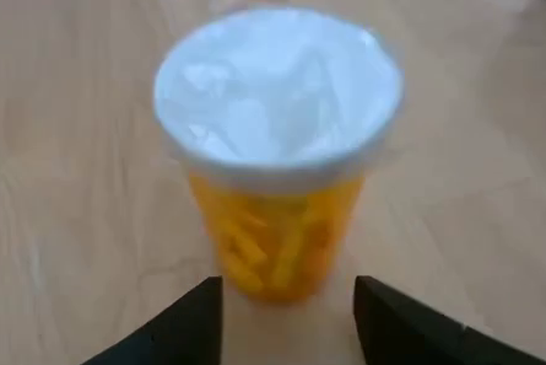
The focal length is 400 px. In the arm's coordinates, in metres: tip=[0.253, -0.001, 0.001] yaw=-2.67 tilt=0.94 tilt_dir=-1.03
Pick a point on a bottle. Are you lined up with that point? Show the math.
Bottle: pixel (279, 148)
Spot straight below the gripper: (287, 290)
Gap right in the picture ≈ -0.001 m
Gap up in the picture ≈ 0.005 m
Picture right, in the arm's axes = (cos(yaw), sin(yaw)) = (cos(-2.67), sin(-2.67)) = (-0.891, -0.454)
Picture up, in the arm's axes = (-sin(yaw), cos(yaw)) = (0.454, -0.891)
Move = gap right * picture right + gap up * picture up = -0.001 * (-0.891, -0.454) + 0.005 * (0.454, -0.891) = (0.003, -0.004) m
Target = tip + move = (0.253, -0.001) + (0.003, -0.004) = (0.256, -0.005) m
Length of the move = sqrt(0.003^2 + (-0.004)^2) = 0.005 m
Lined up (within 0.02 m)? 0.005 < 0.02, so yes
